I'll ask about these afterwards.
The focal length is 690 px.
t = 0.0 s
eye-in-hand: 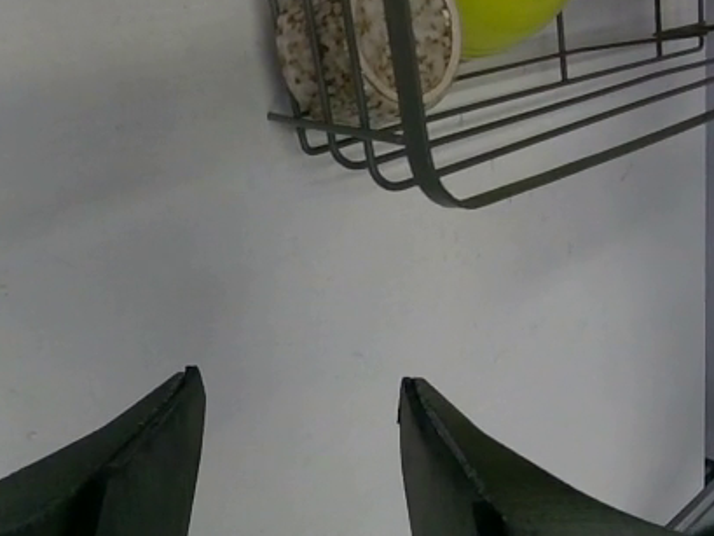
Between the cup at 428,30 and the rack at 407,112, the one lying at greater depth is the cup.
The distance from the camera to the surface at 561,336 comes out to four hundred seventy-seven millimetres.
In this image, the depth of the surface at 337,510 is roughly three hundred sixty-four millimetres.
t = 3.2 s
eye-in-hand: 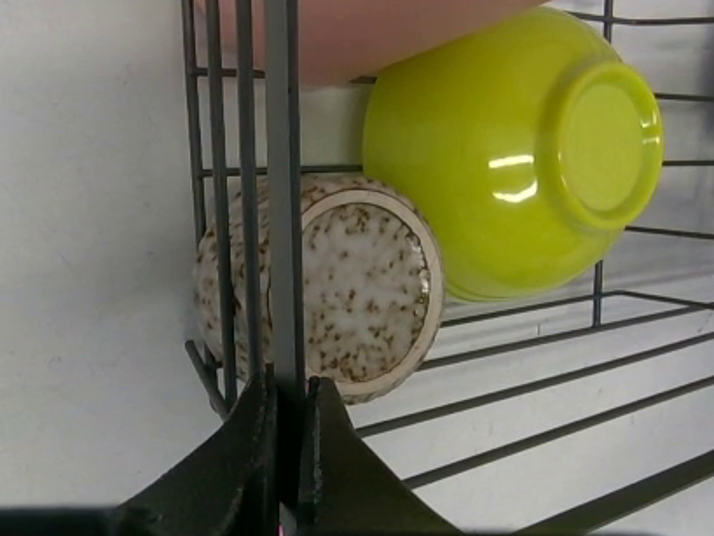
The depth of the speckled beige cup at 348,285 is one hundred ninety-five millimetres.
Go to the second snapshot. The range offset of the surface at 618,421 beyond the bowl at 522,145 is one hundred seventy millimetres.
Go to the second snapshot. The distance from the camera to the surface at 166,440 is two hundred thirty-three millimetres.
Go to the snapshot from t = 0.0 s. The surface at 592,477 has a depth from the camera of five hundred twenty-eight millimetres.
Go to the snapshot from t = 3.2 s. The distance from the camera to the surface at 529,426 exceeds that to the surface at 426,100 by one hundred twenty-two millimetres.
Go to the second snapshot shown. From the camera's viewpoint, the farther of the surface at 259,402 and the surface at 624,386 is the surface at 624,386.
